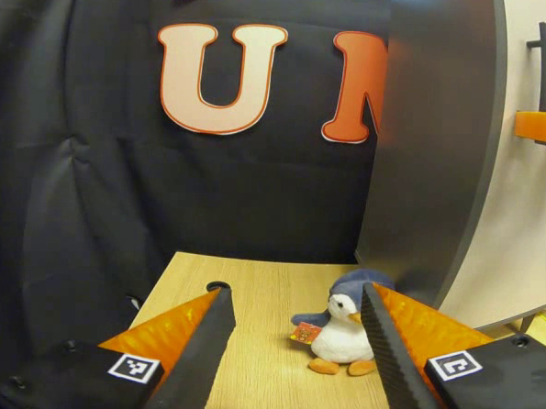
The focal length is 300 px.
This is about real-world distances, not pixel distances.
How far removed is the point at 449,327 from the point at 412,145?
1.216ft

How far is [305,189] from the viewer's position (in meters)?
0.741

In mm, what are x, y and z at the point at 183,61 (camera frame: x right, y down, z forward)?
(-232, -395, 630)

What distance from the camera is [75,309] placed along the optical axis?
696 mm

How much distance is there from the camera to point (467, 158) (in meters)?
0.264

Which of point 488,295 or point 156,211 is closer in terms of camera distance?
point 488,295

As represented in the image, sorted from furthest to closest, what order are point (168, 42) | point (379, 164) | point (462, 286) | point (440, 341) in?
point (168, 42), point (379, 164), point (462, 286), point (440, 341)

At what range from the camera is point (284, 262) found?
838 millimetres

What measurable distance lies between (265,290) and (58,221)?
0.583m

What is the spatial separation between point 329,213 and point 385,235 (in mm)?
284

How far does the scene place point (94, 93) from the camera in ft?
2.075

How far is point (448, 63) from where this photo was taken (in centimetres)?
28.0

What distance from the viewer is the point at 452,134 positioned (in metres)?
0.290

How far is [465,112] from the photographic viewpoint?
0.855 ft

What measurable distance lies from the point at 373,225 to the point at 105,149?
0.720 metres

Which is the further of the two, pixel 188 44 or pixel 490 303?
pixel 188 44

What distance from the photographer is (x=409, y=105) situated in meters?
0.404

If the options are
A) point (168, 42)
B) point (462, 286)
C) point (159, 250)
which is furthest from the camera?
point (159, 250)

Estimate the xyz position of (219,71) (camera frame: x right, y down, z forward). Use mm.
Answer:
(-136, -363, 637)

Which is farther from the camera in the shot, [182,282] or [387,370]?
[182,282]

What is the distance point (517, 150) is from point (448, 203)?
0.109 m

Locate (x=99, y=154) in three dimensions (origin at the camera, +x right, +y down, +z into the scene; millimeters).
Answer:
(-489, -138, 710)

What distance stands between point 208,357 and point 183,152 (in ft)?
2.275
